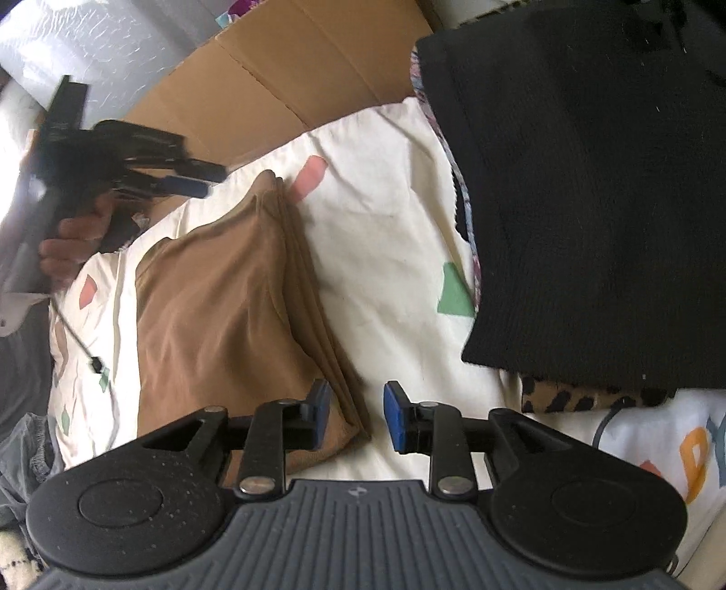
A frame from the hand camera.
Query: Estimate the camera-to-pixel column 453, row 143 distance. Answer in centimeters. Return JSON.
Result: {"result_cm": 18.3}
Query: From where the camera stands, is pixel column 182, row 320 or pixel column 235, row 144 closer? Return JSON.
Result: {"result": "pixel column 182, row 320"}
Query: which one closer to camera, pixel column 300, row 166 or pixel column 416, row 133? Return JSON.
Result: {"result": "pixel column 416, row 133"}
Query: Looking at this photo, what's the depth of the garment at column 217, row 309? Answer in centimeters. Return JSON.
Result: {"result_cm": 33.5}
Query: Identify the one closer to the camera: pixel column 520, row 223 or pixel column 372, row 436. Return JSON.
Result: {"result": "pixel column 520, row 223"}
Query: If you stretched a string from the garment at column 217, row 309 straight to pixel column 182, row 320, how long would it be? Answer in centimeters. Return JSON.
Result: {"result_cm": 5.8}
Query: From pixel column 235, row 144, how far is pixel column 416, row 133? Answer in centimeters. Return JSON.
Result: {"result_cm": 34.5}
